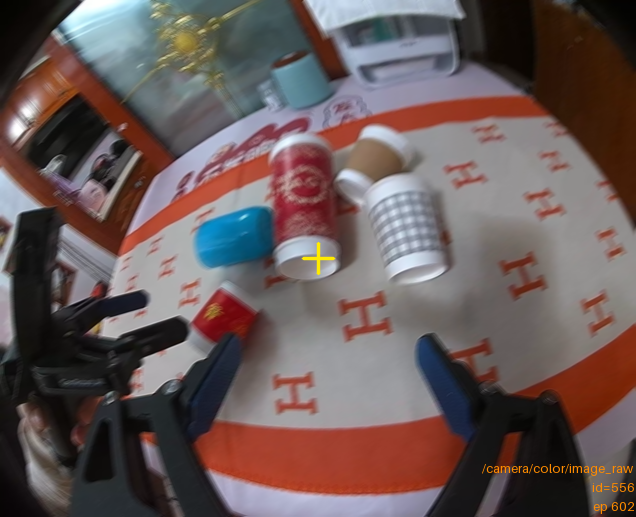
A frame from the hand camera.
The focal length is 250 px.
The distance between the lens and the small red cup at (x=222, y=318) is 233 millimeters.
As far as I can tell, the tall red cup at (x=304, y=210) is 235 millimeters from the camera.
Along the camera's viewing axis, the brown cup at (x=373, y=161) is 249 millimeters out.
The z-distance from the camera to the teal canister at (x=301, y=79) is 408 millimeters.
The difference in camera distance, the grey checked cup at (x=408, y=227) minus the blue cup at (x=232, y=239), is -85 millimeters.
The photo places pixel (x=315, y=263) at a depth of 250 millimeters.
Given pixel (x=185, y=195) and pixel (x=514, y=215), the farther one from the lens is pixel (x=185, y=195).
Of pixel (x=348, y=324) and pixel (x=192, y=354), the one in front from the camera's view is pixel (x=348, y=324).
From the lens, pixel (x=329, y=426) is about 204 millimeters away.
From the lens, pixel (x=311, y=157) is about 263 millimeters away.
